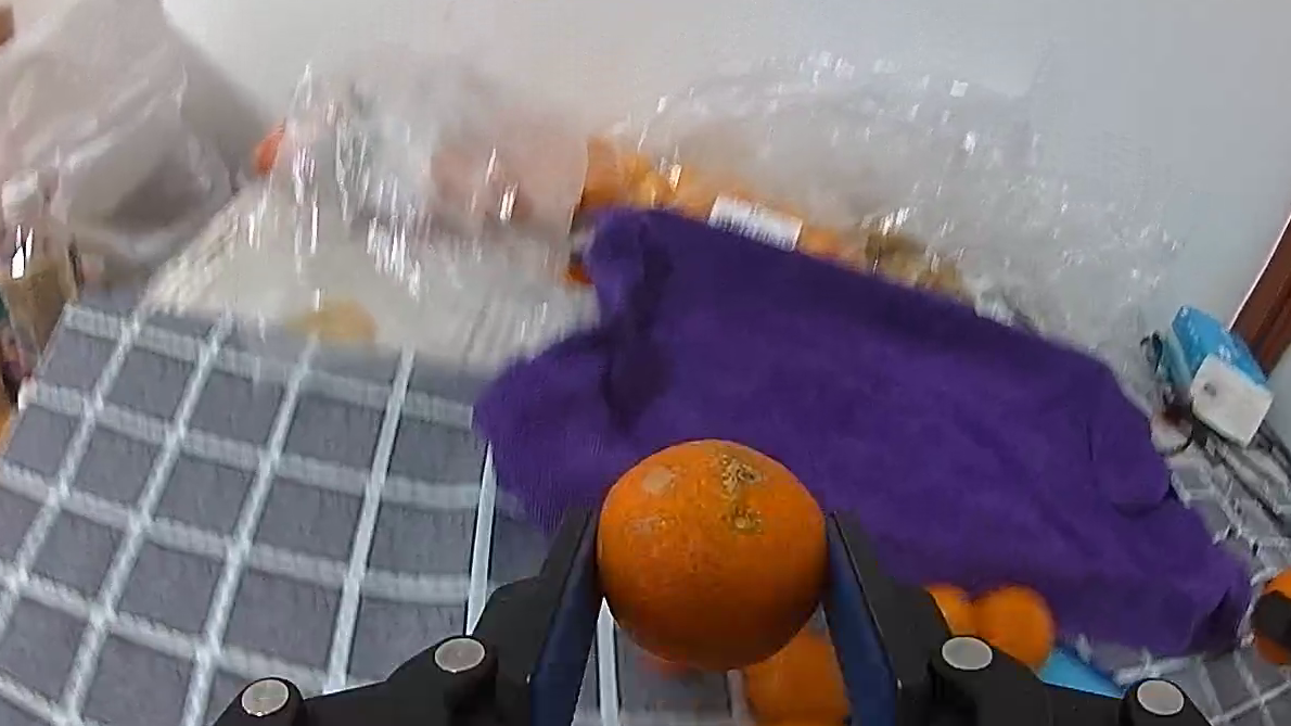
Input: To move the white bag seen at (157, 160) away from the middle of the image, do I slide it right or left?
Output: Left.
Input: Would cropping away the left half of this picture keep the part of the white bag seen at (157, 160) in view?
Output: No.
